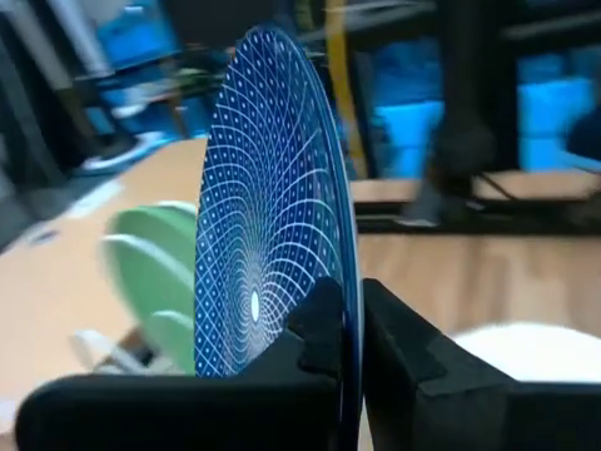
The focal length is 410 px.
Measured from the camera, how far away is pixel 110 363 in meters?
0.61

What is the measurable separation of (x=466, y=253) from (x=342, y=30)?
1.938 ft

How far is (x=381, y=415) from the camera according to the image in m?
0.07

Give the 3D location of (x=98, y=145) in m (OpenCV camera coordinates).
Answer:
(-1.100, -0.432, 2.190)

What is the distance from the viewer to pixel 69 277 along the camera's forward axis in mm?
896

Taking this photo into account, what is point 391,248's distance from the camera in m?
0.67

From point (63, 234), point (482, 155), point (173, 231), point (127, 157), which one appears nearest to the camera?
point (173, 231)

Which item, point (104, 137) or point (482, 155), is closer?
point (482, 155)

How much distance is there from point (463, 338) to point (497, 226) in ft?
0.80

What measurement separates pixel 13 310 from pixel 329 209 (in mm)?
968

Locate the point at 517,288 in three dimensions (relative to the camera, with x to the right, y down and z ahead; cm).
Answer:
(27.8, 8.1, 51.6)

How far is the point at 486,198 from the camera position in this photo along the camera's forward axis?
2.175 feet

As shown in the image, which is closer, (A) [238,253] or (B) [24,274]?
(A) [238,253]

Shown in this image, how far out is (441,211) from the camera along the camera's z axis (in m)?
0.66

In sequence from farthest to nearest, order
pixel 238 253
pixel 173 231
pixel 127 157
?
pixel 127 157 > pixel 173 231 > pixel 238 253

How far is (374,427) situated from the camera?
78 mm

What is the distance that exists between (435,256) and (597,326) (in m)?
0.23

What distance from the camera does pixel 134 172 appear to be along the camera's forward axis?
153.9cm

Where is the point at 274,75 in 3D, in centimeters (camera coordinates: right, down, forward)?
(-0.9, -5.5, 14.8)

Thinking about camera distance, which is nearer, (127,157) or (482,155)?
(482,155)

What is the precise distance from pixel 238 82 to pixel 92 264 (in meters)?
0.89

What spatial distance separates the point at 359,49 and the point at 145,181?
2.795ft

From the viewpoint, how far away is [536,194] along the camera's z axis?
2.209 ft
